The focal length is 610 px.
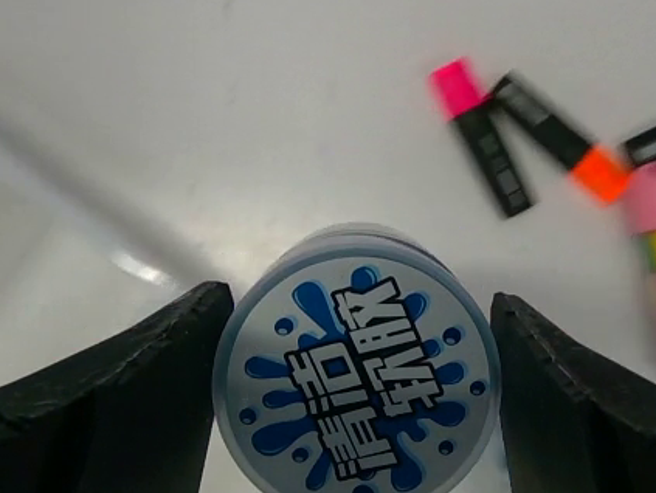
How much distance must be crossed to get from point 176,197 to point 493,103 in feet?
0.70

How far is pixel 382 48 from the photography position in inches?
15.66

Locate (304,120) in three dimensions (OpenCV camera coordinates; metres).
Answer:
(-0.014, -0.082, 0.398)

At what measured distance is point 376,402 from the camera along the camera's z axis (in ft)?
0.43

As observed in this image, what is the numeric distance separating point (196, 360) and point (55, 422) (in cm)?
5.0

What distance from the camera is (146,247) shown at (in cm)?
39.9

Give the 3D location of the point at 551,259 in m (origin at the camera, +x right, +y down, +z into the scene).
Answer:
(0.144, 0.008, 0.381)

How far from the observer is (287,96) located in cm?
40.0

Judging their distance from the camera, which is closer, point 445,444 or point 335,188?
point 445,444

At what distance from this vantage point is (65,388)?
0.287ft

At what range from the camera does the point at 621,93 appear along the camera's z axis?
1.262ft

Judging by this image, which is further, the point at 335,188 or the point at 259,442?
the point at 335,188

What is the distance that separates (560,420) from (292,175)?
0.32 meters

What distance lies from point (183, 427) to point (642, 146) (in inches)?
13.94

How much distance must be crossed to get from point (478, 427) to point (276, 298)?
2.05 inches

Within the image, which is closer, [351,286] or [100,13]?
[351,286]

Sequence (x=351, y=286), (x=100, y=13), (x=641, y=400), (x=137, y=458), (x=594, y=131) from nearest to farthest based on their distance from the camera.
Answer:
(x=641, y=400) → (x=137, y=458) → (x=351, y=286) → (x=594, y=131) → (x=100, y=13)

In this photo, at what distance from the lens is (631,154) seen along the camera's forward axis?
37.2 cm

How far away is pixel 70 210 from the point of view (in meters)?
0.33

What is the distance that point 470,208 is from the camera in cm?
38.7

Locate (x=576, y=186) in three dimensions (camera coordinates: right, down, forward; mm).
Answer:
(161, -39, 382)

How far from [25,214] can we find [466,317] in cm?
31.9

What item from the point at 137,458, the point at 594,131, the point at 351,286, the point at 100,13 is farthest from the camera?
the point at 100,13
